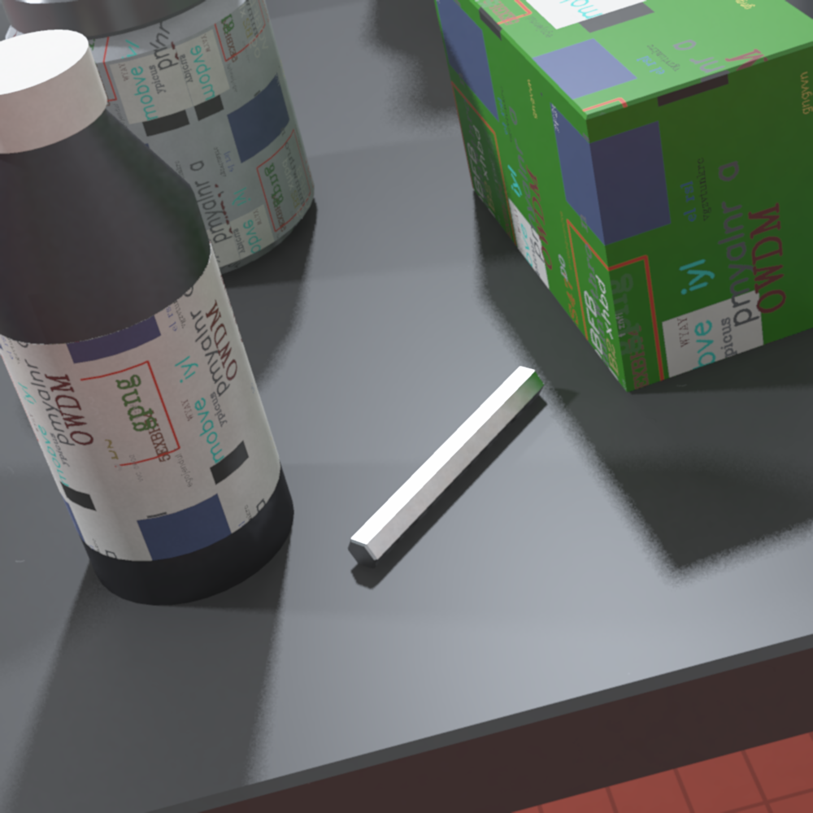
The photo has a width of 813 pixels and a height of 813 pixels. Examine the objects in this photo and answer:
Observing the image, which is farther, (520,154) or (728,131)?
(520,154)

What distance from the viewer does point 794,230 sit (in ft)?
1.33

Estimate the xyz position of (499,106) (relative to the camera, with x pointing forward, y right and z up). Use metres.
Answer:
(0.450, 0.026, 0.084)

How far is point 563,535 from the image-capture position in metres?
0.38

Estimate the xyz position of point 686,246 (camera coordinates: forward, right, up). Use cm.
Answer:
(40.0, 7.0, 4.0)

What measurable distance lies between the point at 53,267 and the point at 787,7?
19.2 centimetres

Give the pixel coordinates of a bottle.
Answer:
(127, 341)

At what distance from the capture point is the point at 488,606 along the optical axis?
367mm

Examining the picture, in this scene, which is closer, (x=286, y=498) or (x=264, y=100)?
(x=286, y=498)

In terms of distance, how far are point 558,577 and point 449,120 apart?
243mm

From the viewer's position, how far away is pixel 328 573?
1.270 feet

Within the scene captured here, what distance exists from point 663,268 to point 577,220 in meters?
0.03

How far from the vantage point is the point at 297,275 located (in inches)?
19.78

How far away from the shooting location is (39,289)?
0.34 metres

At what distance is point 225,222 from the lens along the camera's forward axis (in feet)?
1.63

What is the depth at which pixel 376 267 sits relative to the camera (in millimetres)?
497

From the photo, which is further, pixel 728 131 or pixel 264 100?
pixel 264 100

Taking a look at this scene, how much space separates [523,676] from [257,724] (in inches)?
2.33
